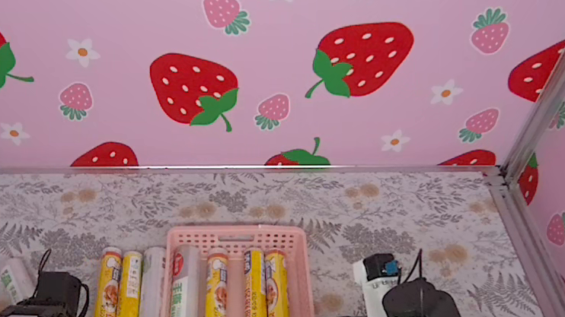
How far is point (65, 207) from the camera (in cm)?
117.3
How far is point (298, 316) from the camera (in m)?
0.992
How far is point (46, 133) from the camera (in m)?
1.206
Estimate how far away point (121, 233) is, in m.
1.127
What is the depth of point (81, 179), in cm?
122.7
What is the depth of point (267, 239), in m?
1.030
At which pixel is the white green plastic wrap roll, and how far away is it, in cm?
(186, 296), 98.1 cm
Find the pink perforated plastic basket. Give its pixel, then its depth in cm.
(296, 239), 103.1 cm
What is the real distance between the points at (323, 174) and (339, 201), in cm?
8.1
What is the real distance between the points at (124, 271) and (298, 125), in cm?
48.2
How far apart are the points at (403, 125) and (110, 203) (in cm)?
64.9
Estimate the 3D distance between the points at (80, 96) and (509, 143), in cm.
93.4
